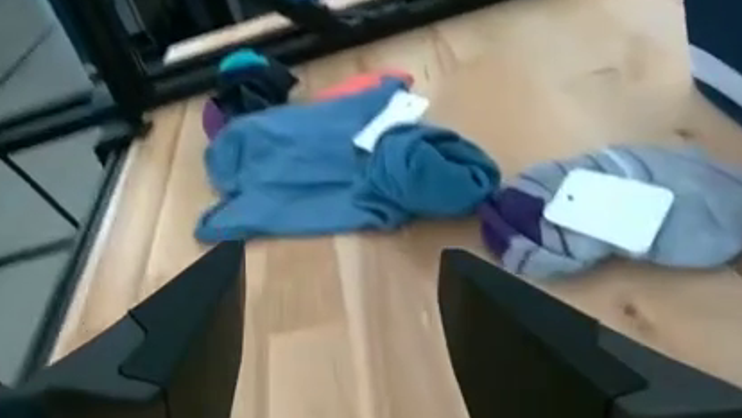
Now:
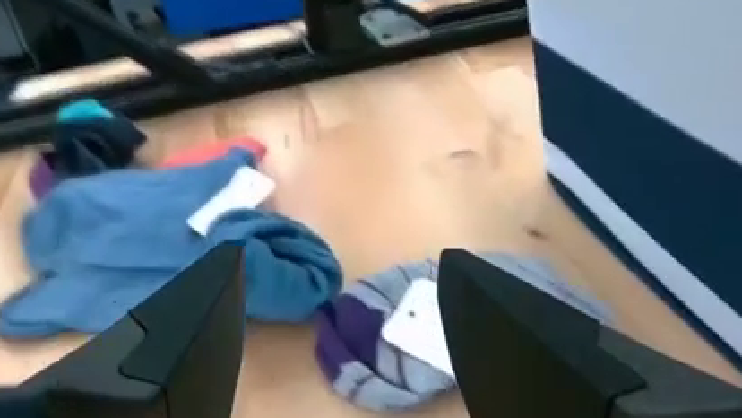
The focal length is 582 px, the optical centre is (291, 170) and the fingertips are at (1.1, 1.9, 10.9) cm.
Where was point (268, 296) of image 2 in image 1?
[437, 192]
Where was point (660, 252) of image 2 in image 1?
out of view
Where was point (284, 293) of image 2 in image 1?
[450, 189]
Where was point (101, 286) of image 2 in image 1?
[282, 199]
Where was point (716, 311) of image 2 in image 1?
out of view
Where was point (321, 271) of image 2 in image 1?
[482, 170]
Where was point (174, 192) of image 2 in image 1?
[334, 119]
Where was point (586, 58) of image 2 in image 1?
out of view
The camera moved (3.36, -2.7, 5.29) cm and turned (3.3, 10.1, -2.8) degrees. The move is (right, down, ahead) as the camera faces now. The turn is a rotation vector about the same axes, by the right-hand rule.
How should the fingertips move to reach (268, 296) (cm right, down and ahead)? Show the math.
In image 1: (437, 192)
Lens distortion: small
With the camera's turn undone = (437, 192) rotated by (-3.3, -10.1, 2.8) degrees = (330, 229)
Parallax in y = 229 − 296 = -67 px
Pixels from centre = 229 − 170 = 59 px
Depth = (focal length × move down − pixels from centre × move ahead) / parallax = (582 × (-2.7) − 59 × 5.29) / (-67) = (-1571.4 − 312.11) / (-67) = -1883.51 / (-67) = 28.1 cm
Right of the camera = (x − centre x) × depth / focal length = (268 − 291) × 28.1 / 582 = -1.1 cm
Down from the camera = (y − centre y) × depth / focal length = (296 − 170) × 28.1 / 582 = 6.1 cm
Offset = (right, down, depth) − fingertips = (-1.1, 6.1, 28.1) − (1.1, 1.9, 10.9) = (-2.2, 4.2, 17.2) cm
Would the fingertips close on that exact spot? no
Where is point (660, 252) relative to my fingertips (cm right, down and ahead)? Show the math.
In image 1: out of view, so can't triangulate
Depth by eye ≈ 26.3 cm
Right of the camera ≈ 16.9 cm
Down from the camera ≈ 3.7 cm
Offset = (right, down, depth) − fingertips = (16.9, 3.7, 26.3) − (1.1, 1.9, 10.9) = (15.8, 1.8, 15.4) cm
Would the fingertips close on that exact spot? no
